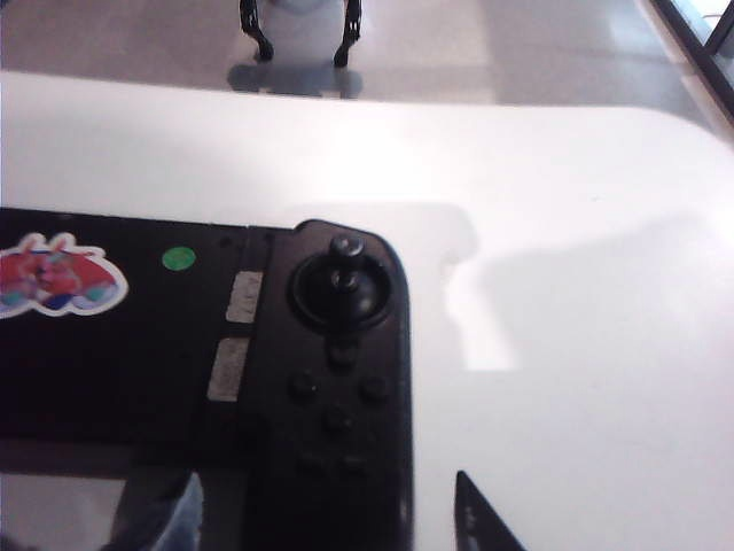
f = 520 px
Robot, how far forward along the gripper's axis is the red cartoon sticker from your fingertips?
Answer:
~0.068 meters.
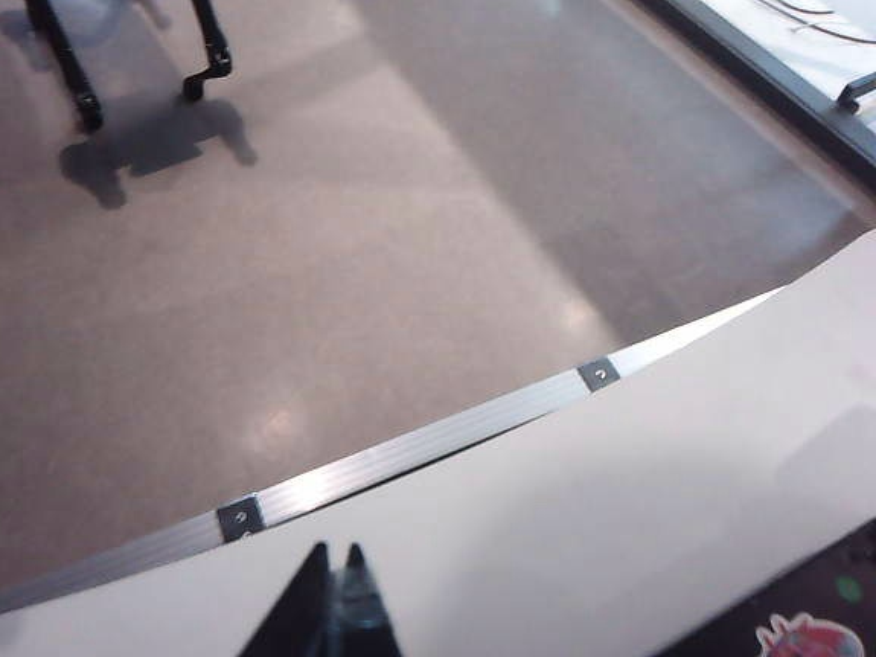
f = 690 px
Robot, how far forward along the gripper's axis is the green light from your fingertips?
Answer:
~0.138 meters.
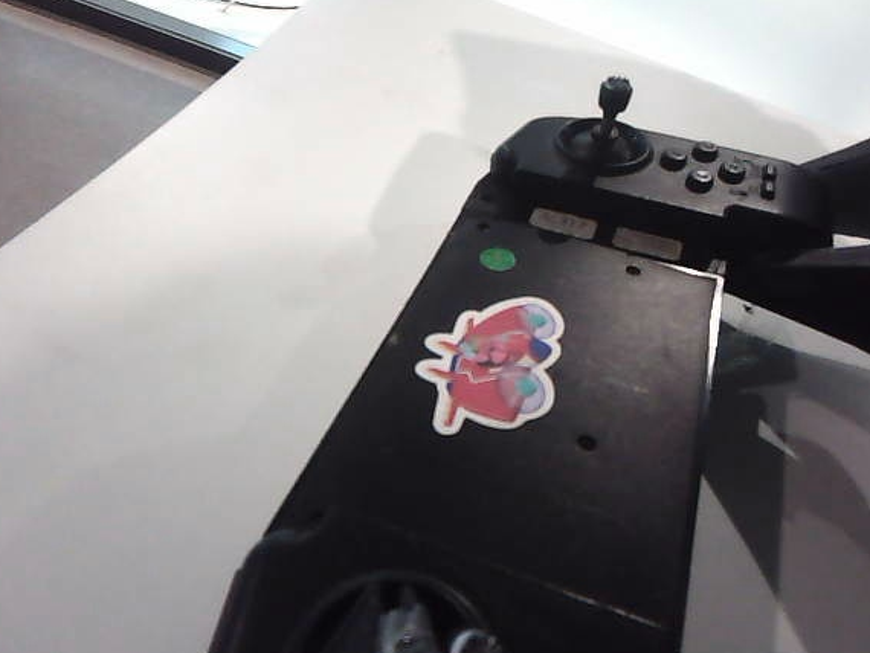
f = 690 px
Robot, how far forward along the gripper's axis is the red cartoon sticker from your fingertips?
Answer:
~0.074 meters.
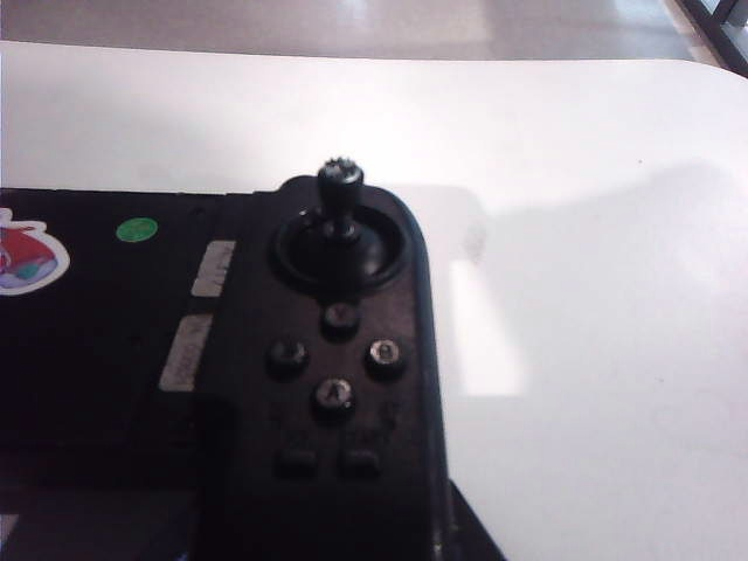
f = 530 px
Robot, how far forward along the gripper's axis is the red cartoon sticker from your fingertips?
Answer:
~0.041 meters.
